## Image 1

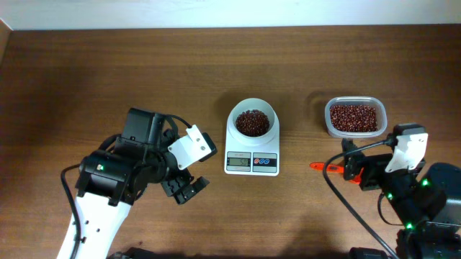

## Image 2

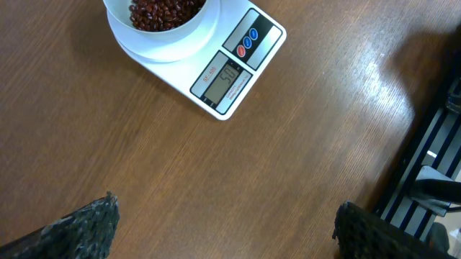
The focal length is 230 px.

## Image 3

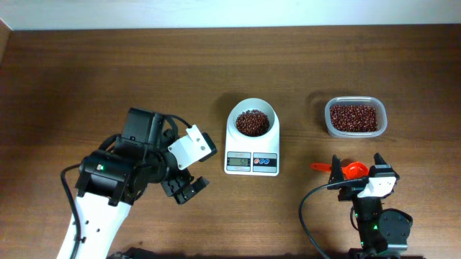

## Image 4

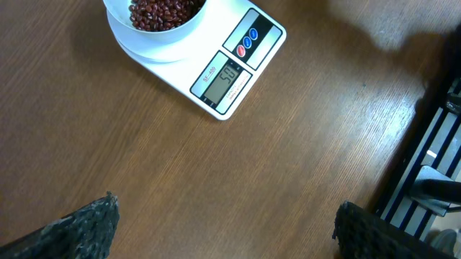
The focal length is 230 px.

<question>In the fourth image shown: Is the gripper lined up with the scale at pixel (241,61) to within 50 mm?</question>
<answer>Yes.</answer>
